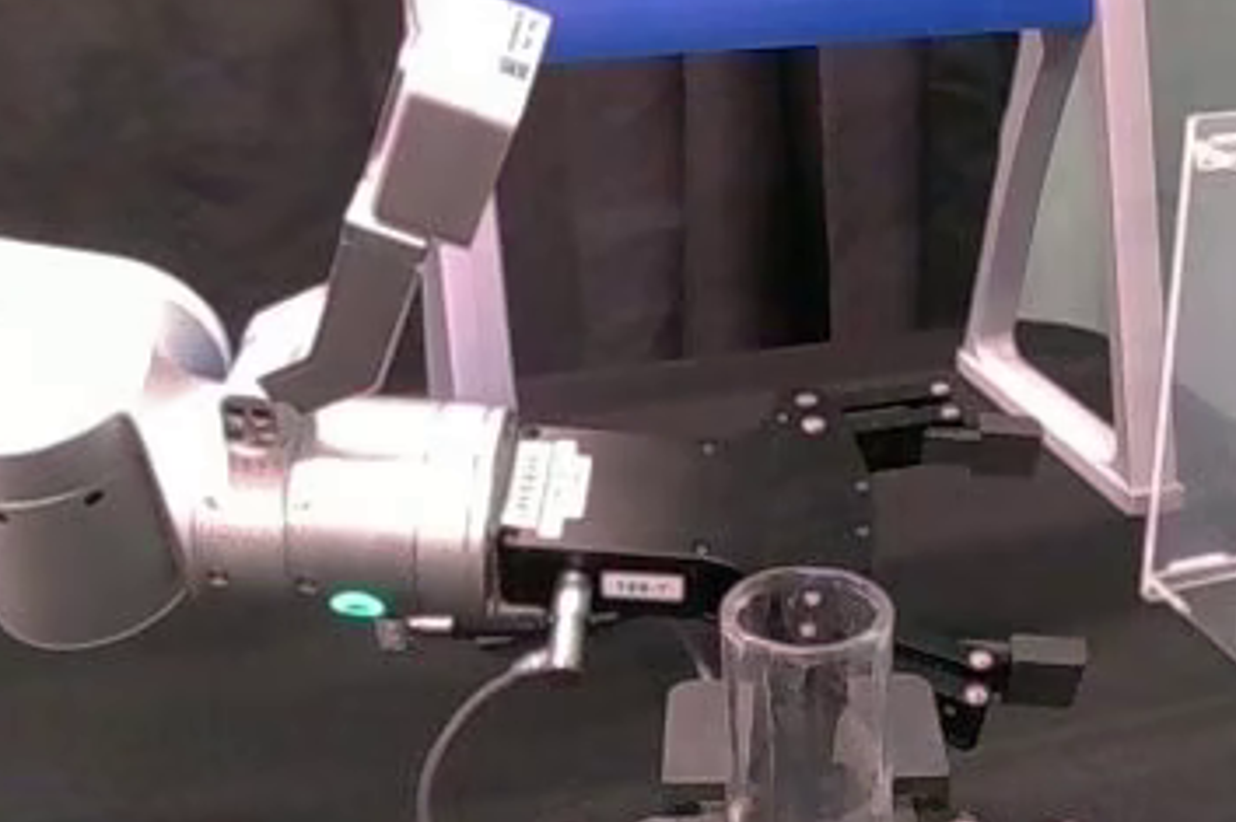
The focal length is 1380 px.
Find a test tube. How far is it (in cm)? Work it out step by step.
Location: (810, 757)
Edge pixels: (729, 787), (890, 783)
Span in the image = sqrt((890 - 729)^2 + (787 - 783)^2) = 161 px
True span ≈ 1.7 cm
Distance from the camera = focal length * true span / span in the image = 1380 * 1.7 / 161 = 14.6 cm
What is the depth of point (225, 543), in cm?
35.1
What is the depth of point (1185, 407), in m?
0.527
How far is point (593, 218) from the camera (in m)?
1.180
